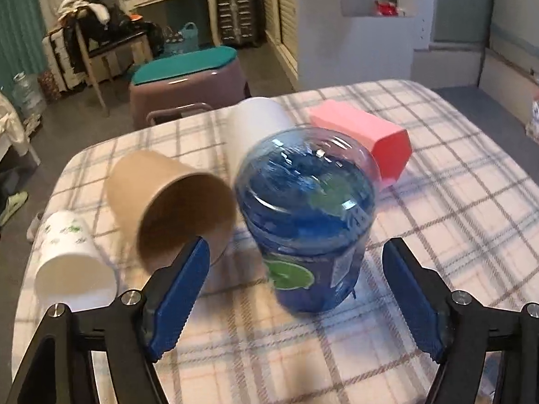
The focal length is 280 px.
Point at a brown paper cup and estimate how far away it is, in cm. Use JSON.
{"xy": [167, 201], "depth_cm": 24.5}
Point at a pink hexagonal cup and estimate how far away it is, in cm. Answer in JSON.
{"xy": [365, 133], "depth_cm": 23.2}
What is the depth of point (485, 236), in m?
0.207
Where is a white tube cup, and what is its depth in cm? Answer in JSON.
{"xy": [255, 124], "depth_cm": 23.7}
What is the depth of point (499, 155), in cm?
28.3
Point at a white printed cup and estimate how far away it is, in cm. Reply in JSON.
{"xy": [71, 261], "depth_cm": 14.7}
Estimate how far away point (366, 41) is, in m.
1.199
